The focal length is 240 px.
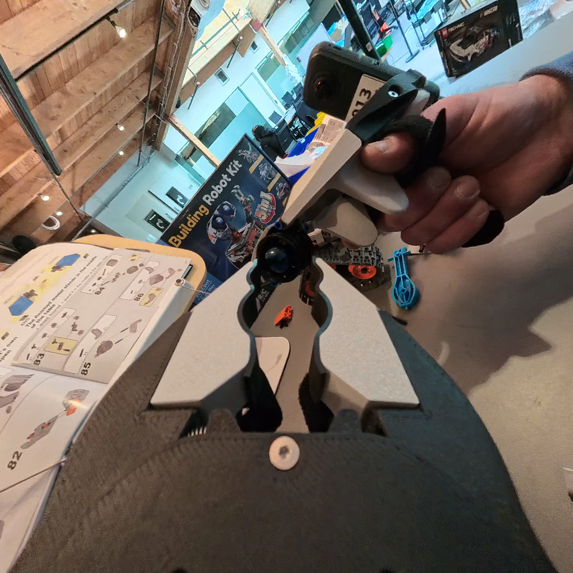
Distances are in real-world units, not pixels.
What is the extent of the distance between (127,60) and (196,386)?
18.668 feet

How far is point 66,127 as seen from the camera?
386.1 cm

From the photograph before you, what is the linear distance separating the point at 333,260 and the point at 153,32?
19.504 feet

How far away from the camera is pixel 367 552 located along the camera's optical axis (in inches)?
1.48

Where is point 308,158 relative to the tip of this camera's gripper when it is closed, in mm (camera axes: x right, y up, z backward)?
(47, 263, -373)

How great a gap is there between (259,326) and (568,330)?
0.388 meters

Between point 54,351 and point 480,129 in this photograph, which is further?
point 54,351

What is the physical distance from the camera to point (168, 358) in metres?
0.074

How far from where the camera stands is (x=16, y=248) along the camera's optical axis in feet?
14.416

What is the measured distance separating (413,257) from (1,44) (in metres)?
4.098

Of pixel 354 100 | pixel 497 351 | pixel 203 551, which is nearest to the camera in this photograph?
pixel 203 551

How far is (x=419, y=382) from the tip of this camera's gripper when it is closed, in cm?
10.2

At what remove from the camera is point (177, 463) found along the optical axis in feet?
0.157

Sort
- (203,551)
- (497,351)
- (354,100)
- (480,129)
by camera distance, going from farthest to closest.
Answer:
1. (354,100)
2. (497,351)
3. (480,129)
4. (203,551)

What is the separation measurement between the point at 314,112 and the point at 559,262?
408.9 centimetres

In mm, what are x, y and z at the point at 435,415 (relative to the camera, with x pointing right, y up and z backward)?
(37, -32, -60)

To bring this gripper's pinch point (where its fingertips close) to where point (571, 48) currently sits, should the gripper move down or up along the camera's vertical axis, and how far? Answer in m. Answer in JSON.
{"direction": "up", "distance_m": 0.298}

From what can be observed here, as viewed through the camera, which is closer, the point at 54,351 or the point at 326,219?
the point at 326,219

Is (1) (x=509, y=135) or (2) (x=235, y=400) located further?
(1) (x=509, y=135)

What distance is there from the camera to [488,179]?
16.4 cm

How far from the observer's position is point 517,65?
1.227 feet

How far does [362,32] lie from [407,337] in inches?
65.09

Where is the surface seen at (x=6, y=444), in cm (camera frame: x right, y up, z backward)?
(-23.8, -13.4, -20.4)

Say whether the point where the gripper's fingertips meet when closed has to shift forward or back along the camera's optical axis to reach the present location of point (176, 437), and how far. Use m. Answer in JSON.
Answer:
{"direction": "back", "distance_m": 0.097}

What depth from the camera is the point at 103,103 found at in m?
4.286

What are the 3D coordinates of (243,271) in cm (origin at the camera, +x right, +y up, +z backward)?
(-2.1, 0.7, -11.8)

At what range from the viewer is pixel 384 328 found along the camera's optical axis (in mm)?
85
